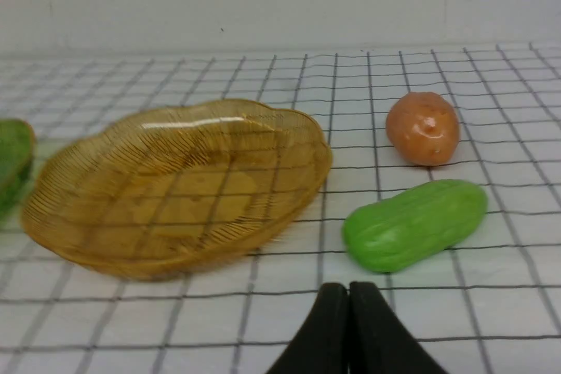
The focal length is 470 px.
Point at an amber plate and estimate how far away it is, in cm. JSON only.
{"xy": [169, 192], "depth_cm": 43.3}
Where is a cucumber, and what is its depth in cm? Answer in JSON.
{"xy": [404, 227], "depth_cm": 31.9}
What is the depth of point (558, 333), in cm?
28.3
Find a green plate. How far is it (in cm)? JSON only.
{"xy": [12, 133], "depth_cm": 46.6}
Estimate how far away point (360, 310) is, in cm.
9.8
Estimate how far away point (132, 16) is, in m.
0.73
